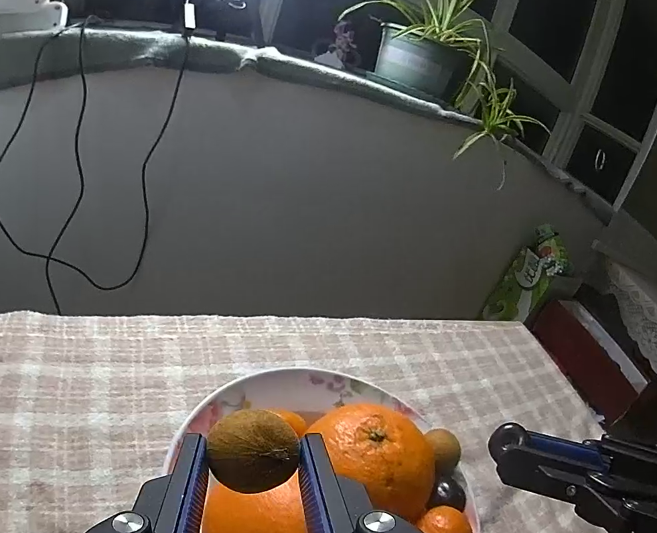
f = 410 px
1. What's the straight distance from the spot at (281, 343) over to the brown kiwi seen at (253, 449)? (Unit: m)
0.214 m or so.
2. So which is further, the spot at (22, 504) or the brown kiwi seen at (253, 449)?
The spot at (22, 504) sits farther back.
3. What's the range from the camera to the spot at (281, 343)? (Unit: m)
Around 0.312 m.
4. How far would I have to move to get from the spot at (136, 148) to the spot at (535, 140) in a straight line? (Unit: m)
I get 1.988 m.
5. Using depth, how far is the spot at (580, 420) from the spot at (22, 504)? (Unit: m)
It comes to 0.512 m.
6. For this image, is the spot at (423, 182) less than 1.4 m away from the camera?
Yes
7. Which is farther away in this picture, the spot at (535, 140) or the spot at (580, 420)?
The spot at (535, 140) is the more distant one.
